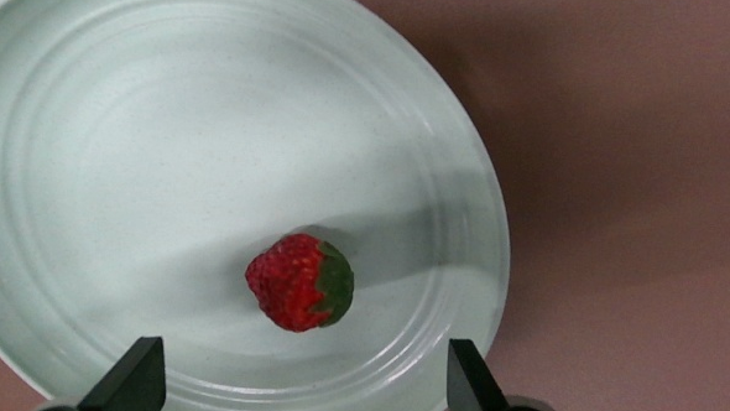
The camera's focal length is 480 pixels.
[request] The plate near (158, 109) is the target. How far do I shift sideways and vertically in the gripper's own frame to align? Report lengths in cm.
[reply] Left: 5.1 cm and up: 8.2 cm
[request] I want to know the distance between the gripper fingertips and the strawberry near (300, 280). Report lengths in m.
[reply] 0.029 m
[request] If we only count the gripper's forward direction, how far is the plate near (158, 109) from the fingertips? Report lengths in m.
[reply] 0.006 m
